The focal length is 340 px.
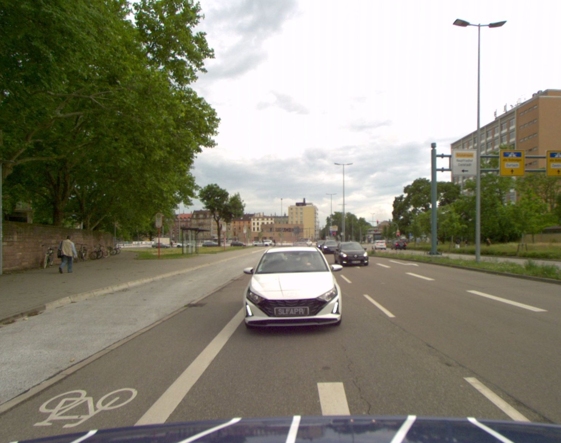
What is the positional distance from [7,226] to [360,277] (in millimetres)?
15199

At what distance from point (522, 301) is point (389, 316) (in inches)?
150

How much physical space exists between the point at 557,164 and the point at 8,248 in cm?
3116

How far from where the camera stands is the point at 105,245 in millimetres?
32277

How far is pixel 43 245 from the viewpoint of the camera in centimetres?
1807

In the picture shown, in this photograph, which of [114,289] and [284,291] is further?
[114,289]

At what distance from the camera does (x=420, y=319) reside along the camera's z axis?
22.1ft

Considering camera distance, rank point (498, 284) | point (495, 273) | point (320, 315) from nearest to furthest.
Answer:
point (320, 315) → point (498, 284) → point (495, 273)

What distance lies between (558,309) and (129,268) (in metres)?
18.6

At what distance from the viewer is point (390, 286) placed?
1179cm

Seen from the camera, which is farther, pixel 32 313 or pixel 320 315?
pixel 32 313

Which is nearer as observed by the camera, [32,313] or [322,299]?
[322,299]

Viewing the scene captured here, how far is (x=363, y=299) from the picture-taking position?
9.49 meters

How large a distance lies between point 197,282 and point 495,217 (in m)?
49.2

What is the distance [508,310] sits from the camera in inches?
285

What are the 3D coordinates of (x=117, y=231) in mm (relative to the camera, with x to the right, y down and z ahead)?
(-22502, 1463, 48566)

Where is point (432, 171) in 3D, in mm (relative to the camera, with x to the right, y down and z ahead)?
(10057, -3216, 22097)

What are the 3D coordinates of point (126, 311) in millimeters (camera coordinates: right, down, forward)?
(-3901, 2315, 8765)

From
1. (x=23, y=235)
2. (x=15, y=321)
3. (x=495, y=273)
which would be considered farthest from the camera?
(x=23, y=235)

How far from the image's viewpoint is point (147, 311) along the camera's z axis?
28.5ft

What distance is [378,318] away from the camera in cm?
698

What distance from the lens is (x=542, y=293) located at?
914cm

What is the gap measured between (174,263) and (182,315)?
51.3 feet
